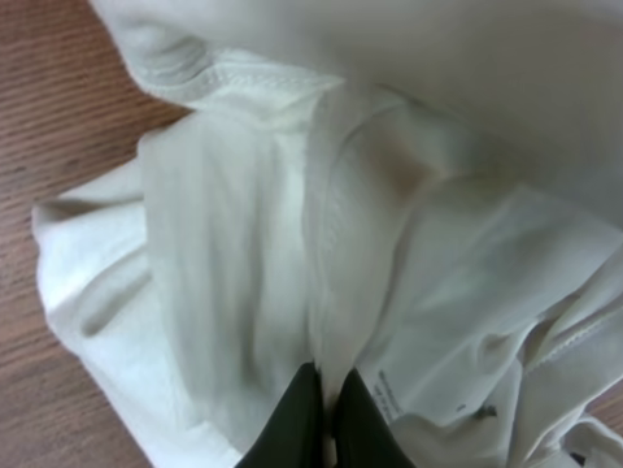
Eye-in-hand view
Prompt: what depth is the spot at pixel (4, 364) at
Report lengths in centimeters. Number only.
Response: 13.3

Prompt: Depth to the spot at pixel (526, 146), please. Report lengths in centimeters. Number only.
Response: 14.5

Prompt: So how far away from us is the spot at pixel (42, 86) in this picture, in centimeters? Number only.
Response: 12.2

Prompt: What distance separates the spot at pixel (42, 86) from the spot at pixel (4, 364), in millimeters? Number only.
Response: 85

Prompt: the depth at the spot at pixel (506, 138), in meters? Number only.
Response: 0.144

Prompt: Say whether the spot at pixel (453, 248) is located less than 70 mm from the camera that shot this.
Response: no

